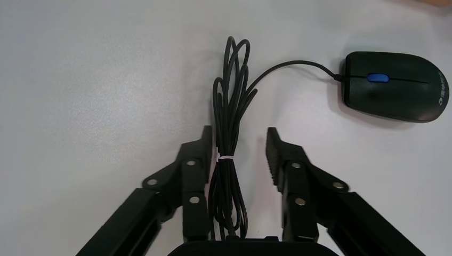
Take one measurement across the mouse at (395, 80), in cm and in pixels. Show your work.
Physical size ≈ 5.9 cm
Endpoints: (390, 118), (400, 53)
Size in the image = sqrt((400 - 390)^2 + (118 - 53)^2) = 66 px
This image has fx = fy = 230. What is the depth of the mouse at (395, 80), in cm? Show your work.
Distance from the camera = focal length * physical size / size in the image = 230 * 5.9 / 66 = 20.6 cm
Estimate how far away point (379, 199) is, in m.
0.224
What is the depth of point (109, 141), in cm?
18.1
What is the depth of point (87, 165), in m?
0.177
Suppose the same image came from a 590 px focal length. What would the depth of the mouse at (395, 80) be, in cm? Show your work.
Distance from the camera = focal length * physical size / size in the image = 590 * 5.9 / 66 = 52.7 cm
